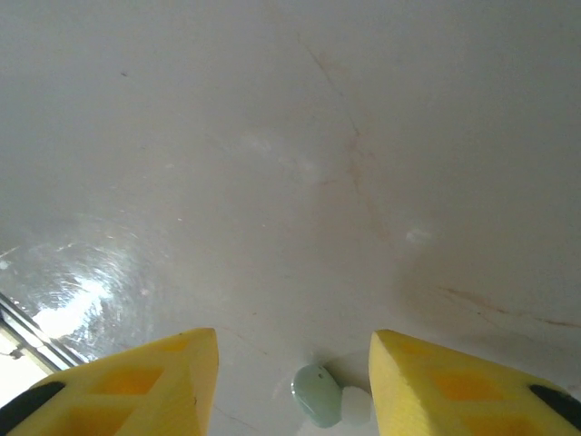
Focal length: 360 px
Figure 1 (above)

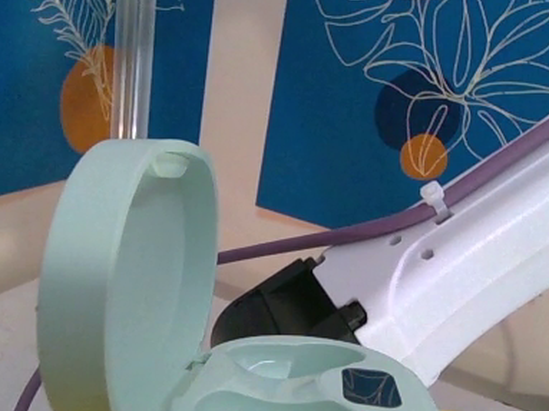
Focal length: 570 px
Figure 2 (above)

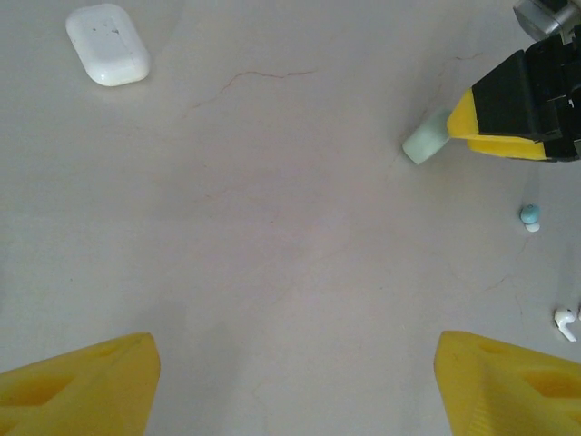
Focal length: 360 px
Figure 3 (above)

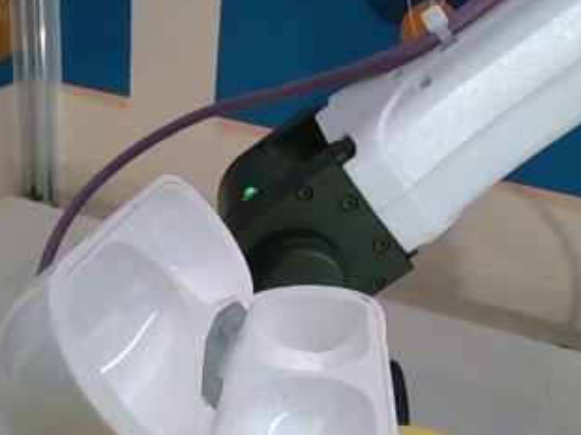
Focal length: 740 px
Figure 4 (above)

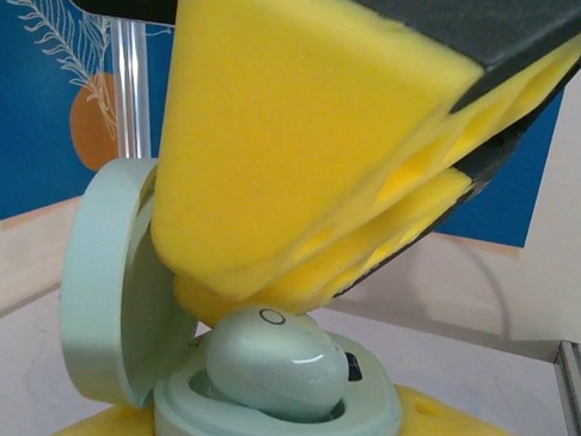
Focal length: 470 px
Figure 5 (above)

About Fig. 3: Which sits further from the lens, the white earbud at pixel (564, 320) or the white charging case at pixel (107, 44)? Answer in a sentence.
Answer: Measured from the camera, the farther of the white charging case at pixel (107, 44) and the white earbud at pixel (564, 320) is the white earbud.
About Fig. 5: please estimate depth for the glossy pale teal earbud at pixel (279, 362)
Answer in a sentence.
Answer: The image puts the glossy pale teal earbud at pixel (279, 362) at a depth of 6.3 centimeters.
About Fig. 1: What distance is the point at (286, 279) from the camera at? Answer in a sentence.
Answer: The point at (286, 279) has a depth from the camera of 11.4 centimeters.
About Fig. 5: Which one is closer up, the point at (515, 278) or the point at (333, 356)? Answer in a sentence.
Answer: When the point at (515, 278) and the point at (333, 356) are compared by distance to the camera, the closer is the point at (333, 356).
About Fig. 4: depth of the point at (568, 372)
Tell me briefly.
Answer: The scene depth at the point at (568, 372) is 67.2 centimeters.
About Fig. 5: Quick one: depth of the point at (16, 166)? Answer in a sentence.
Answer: The range from the camera to the point at (16, 166) is 64.2 centimeters.
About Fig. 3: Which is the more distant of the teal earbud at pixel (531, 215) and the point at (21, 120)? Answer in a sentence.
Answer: Between the point at (21, 120) and the teal earbud at pixel (531, 215), the one that lies farther from the camera is the teal earbud at pixel (531, 215).
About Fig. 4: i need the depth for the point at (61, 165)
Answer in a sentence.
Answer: Seen from the camera, the point at (61, 165) lies at a depth of 94.4 centimeters.
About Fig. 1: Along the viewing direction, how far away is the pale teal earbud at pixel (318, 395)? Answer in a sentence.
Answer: The estimated depth of the pale teal earbud at pixel (318, 395) from the camera is 11.9 centimeters.
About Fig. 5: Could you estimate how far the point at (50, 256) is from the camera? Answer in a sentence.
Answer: The camera is separated from the point at (50, 256) by 72.1 centimeters.
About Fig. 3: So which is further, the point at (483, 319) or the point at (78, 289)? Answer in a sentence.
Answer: Between the point at (483, 319) and the point at (78, 289), the object deeper in the scene is the point at (483, 319).
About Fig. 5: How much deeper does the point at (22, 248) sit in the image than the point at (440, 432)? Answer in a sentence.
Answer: Relative to the point at (440, 432), the point at (22, 248) is further back by 59.9 centimeters.
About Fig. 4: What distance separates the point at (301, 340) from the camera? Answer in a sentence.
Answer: The camera sees the point at (301, 340) at a depth of 8.8 centimeters.
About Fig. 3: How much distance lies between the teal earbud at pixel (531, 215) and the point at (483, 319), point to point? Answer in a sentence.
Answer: The distance of the teal earbud at pixel (531, 215) from the point at (483, 319) is about 12.2 centimeters.
